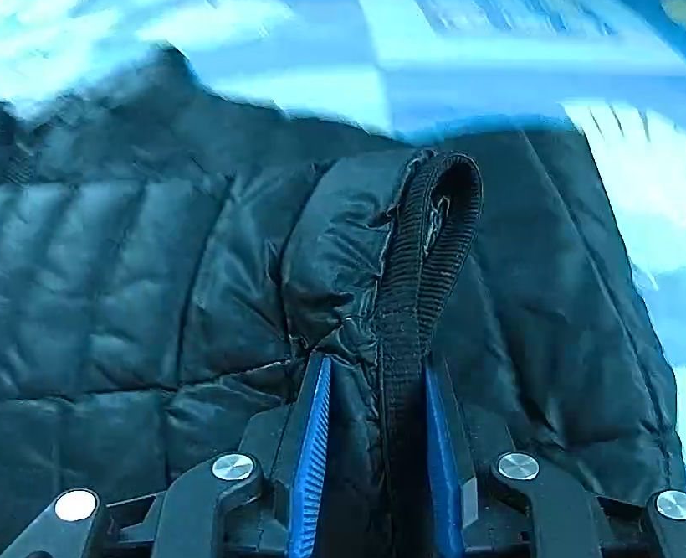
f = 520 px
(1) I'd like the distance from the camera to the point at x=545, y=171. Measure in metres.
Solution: 0.196
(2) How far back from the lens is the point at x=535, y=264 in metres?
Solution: 0.175
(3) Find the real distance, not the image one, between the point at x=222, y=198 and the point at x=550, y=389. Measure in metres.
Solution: 0.151
